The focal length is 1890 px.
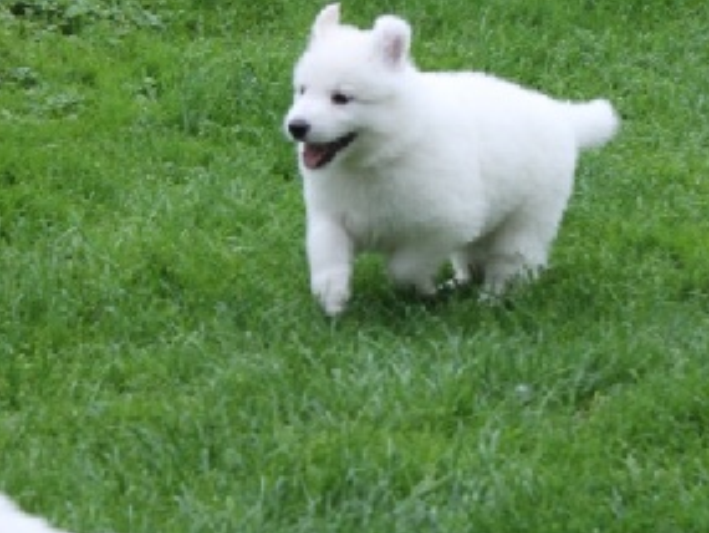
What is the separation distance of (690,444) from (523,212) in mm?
1702

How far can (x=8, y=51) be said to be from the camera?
29.3 ft

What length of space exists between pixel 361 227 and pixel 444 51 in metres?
3.18

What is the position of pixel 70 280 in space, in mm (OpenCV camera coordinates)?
(-967, 47, 6474)

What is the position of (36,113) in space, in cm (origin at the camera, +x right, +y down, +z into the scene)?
(-139, -67, 832)

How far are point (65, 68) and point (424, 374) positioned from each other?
12.4 ft

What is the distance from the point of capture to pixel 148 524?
15.4ft

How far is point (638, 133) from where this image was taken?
8503mm

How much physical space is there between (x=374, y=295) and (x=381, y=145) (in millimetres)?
576

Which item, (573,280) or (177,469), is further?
(573,280)

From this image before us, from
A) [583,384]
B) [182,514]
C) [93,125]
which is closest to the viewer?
[182,514]

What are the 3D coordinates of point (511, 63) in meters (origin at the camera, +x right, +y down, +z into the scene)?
(0.77, -0.99, 9.28)

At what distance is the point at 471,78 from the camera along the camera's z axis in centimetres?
689

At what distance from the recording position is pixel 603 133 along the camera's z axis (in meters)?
7.18

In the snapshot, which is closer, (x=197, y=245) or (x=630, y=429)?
(x=630, y=429)

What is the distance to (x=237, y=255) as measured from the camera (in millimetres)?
6824

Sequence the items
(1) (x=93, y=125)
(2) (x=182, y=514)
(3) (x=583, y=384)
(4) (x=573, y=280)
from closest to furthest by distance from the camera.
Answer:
(2) (x=182, y=514) < (3) (x=583, y=384) < (4) (x=573, y=280) < (1) (x=93, y=125)

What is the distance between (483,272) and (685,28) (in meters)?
3.73

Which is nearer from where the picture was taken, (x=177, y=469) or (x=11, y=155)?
(x=177, y=469)

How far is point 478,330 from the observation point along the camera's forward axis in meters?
6.07

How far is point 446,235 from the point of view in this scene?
20.9 ft

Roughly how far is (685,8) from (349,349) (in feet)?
16.9

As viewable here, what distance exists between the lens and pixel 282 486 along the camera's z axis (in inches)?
191
